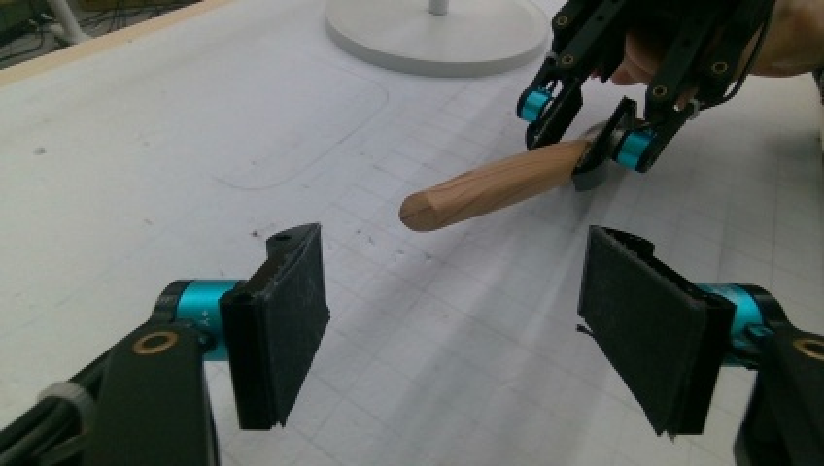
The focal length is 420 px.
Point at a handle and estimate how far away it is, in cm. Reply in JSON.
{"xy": [514, 179], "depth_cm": 15.7}
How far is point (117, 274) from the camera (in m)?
0.196
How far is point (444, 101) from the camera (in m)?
0.310
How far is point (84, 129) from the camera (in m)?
0.267
